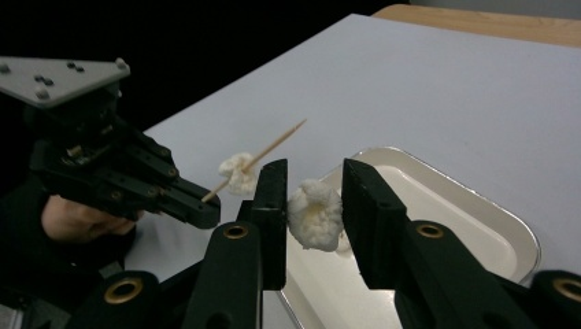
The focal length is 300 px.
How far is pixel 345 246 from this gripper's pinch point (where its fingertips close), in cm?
13.4

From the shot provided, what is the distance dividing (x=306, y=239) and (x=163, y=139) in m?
0.44

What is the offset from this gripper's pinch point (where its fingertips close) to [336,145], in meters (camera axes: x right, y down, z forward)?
(0.042, -0.026, 0.212)

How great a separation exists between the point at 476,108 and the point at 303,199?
0.916 feet

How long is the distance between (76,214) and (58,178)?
1.71 inches

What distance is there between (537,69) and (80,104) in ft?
1.32

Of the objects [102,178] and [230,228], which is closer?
[230,228]

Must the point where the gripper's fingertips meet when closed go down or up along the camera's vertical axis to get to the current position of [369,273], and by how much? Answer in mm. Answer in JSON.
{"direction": "down", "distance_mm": 22}

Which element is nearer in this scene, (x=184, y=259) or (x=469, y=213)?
(x=469, y=213)

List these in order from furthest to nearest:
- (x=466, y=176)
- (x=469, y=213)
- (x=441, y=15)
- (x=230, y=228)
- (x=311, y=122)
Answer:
(x=441, y=15) → (x=311, y=122) → (x=466, y=176) → (x=469, y=213) → (x=230, y=228)

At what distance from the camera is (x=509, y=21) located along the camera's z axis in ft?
1.34

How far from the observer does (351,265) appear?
0.718ft

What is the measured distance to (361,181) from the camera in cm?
8.5

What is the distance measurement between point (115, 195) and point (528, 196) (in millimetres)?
285

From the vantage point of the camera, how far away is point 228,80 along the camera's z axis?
1034 millimetres

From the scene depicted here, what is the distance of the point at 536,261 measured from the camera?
0.545ft

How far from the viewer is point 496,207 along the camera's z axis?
19.7cm

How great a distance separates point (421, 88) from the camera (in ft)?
1.14

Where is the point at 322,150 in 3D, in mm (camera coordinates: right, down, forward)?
(36, -15, 326)

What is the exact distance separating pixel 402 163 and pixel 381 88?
147 millimetres

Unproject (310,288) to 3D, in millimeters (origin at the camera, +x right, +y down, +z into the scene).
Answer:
(15, 91, 217)

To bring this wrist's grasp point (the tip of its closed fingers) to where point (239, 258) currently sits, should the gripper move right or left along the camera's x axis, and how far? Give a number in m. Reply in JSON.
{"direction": "left", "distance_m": 0.019}

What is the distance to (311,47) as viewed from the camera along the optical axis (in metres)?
0.55

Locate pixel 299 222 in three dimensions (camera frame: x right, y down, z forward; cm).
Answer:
(0.3, 1.8, 9.0)

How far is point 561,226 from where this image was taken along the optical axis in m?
0.19

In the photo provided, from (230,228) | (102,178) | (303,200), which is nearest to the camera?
(230,228)
